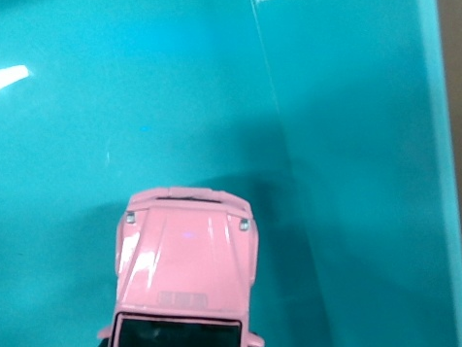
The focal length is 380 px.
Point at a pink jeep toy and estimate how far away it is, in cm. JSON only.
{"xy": [187, 239], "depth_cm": 12.4}
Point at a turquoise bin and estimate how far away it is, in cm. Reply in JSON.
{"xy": [53, 100], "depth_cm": 16.7}
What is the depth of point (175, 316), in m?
0.12
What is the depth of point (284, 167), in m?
0.19
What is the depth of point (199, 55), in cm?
17.0
